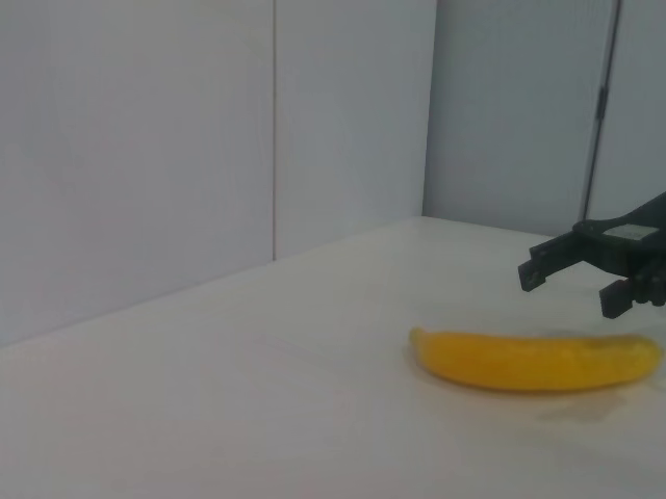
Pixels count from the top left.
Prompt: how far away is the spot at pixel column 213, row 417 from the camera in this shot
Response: The camera is 41.6 cm from the spot at pixel column 213, row 417.

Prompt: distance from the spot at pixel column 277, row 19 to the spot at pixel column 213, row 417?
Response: Close to 46.0 cm.

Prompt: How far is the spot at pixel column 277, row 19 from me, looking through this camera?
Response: Somewhere near 69.8 cm.

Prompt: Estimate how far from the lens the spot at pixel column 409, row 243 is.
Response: It's about 89.2 cm away.

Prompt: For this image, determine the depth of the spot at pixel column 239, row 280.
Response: About 69.6 cm from the camera.

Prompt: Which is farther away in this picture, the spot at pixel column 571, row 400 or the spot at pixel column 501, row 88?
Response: Probably the spot at pixel column 501, row 88.

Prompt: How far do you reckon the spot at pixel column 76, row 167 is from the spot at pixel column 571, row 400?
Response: Around 42.5 cm.

